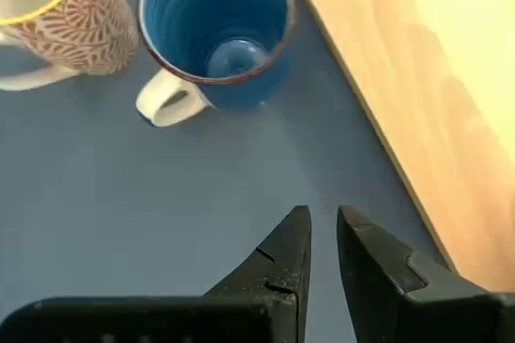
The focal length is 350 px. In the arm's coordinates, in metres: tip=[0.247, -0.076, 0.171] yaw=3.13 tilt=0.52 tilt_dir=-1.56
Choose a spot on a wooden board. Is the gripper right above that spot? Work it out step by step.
Wooden board: at (494, 113)
Spot straight below the gripper: (316, 225)
Offset right in the picture ≈ 0.127 m
Offset up in the picture ≈ 0.079 m
Picture right, in the arm's axes = (cos(yaw), sin(yaw)) = (cos(3.13), sin(3.13)) = (-1.000, 0.012)
Picture up, in the arm's axes = (-sin(yaw), cos(yaw)) = (-0.012, -1.000)
Move = offset right × picture right + offset up × picture up = 0.127 × (-1.000, 0.012) + 0.079 × (-0.012, -1.000) = (-0.128, -0.077) m
Target = tip + move = (0.247, -0.076) + (-0.128, -0.077) = (0.119, -0.153) m
Length of the move = √((-0.128)² + (-0.077)²) = 0.149 m
Lined up (within 0.02 m)? 0.149 ≥ 0.02, so no
